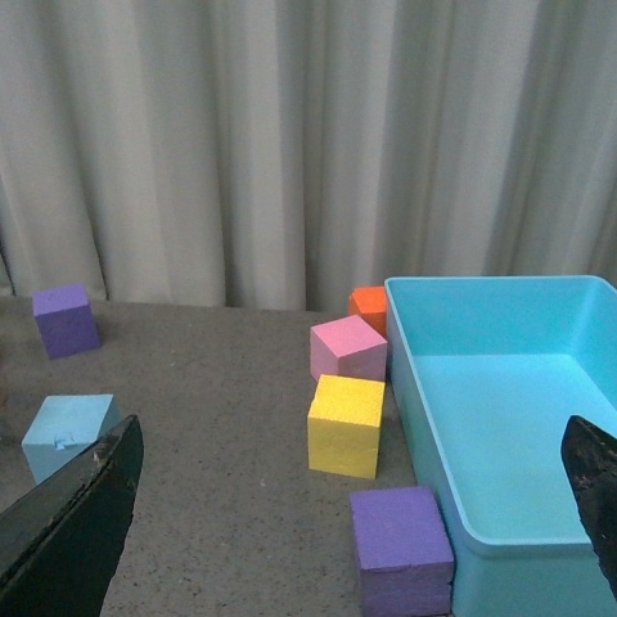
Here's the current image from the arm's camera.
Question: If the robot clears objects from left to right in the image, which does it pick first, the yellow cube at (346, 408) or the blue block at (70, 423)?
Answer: the blue block

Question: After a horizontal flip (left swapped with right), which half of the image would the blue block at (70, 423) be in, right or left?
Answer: right

